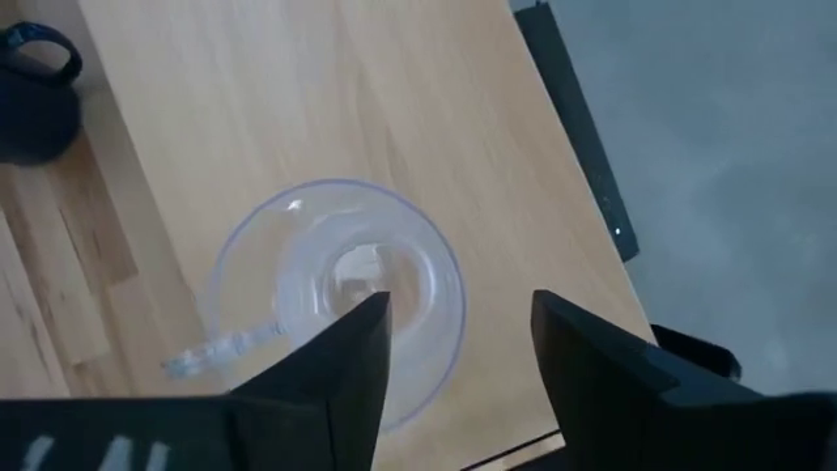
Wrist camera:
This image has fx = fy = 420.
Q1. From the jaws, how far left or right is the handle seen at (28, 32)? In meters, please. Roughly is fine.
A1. Left by 0.29 m.

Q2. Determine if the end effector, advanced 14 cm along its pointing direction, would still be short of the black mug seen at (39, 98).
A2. Yep.

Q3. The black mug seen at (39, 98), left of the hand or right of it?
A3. Left.

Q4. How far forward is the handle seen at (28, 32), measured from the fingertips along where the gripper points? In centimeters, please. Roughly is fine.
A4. Around 23 cm.

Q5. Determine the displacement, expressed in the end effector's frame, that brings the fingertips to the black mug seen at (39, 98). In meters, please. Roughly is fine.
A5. Left by 0.31 m, up by 0.04 m and forward by 0.24 m.

